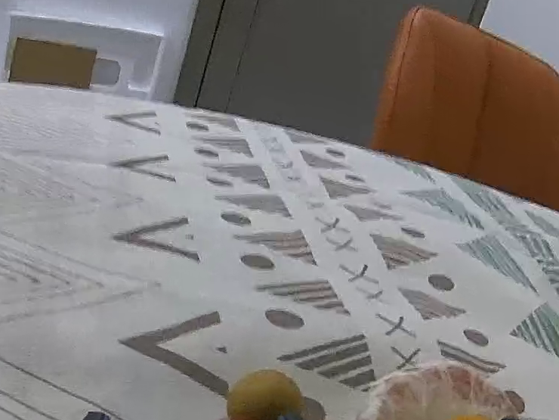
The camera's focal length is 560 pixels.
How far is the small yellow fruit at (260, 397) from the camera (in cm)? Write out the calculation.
Physical size ~ 2.7 cm
Opposite edges: (231, 387), (300, 411)
Apparent size = sqrt((300 - 231)**2 + (411 - 387)**2) = 73 px
Distance from the camera = focal length * physical size / apparent size = 560 * 2.7 / 73 = 20.7 cm
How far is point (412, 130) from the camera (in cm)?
68.0
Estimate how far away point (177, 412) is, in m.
0.199
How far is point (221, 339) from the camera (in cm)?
23.2
